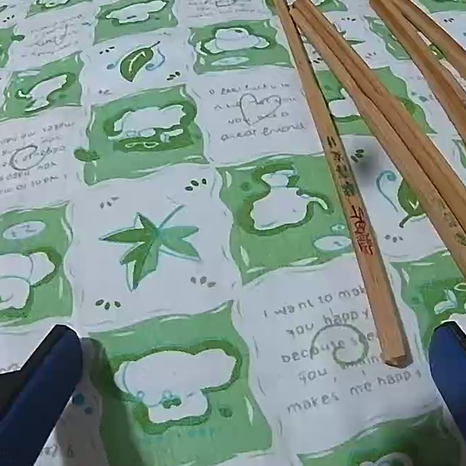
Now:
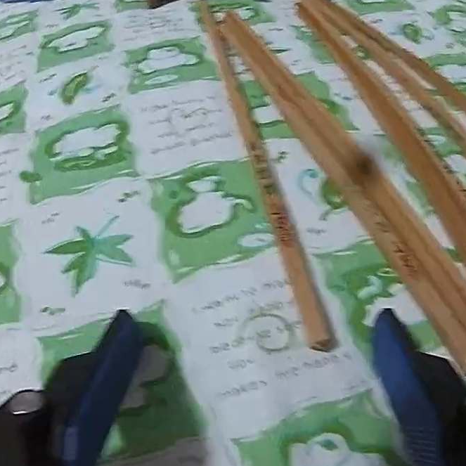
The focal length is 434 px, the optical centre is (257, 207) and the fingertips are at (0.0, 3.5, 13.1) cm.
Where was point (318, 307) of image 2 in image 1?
[395, 320]
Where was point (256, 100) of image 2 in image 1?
[332, 93]
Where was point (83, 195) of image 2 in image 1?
[146, 180]
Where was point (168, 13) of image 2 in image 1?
out of view
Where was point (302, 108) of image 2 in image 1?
[379, 105]
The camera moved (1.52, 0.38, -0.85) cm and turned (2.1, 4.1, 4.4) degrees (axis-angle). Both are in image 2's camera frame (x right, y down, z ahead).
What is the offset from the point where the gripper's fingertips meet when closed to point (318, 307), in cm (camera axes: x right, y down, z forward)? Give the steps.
In image 1: (395, 320)
Lens distortion: too large to triangulate
Depth by eye ≈ 12.8 cm
Right of the camera = (x - centre x) × depth / focal length = (318 - 257) × 12.8 / 434 = 1.8 cm
Down from the camera = (y - centre y) × depth / focal length = (307 - 207) × 12.8 / 434 = 2.9 cm
Offset = (right, down, depth) - fingertips = (1.8, 2.9, 12.8) - (0.0, 3.5, 13.1) = (1.8, -0.6, -0.3) cm
Would closing now pinch that exact spot? yes
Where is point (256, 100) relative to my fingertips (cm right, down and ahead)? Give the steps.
In image 1: (332, 93)
Lens distortion: small
With the camera's turn undone = (332, 93) rotated by (-2.1, -4.1, -4.4) degrees = (292, 107)
Parallax in x = 292 - 256 = 36 px
Pixels from centre = 292 - 257 = 35 px
Depth = (focal length × move right - pixels from centre × move ahead) / parallax = (434 × 1.52 - 35 × (-0.85)) / 36 = (659.68 - (-29.75)) / 36 = 689.43 / 36 = 19.2 cm
Right of the camera = (x - centre x) × depth / focal length = (256 - 257) × 19.2 / 434 = 0.0 cm
Down from the camera = (y - centre y) × depth / focal length = (100 - 207) × 19.2 / 434 = -4.7 cm
Offset = (right, down, depth) - fingertips = (0.0, -4.7, 19.2) - (0.0, 3.5, 13.1) = (0.0, -8.2, 6.1) cm
Would closing now pinch that exact spot? no
